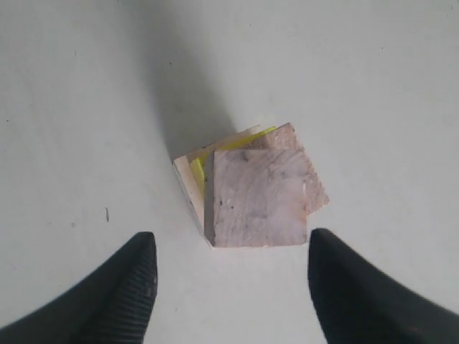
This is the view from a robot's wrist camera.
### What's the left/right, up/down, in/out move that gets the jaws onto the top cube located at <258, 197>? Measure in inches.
Right by 0.4 inches, up by 0.3 inches, forward by 1.1 inches.

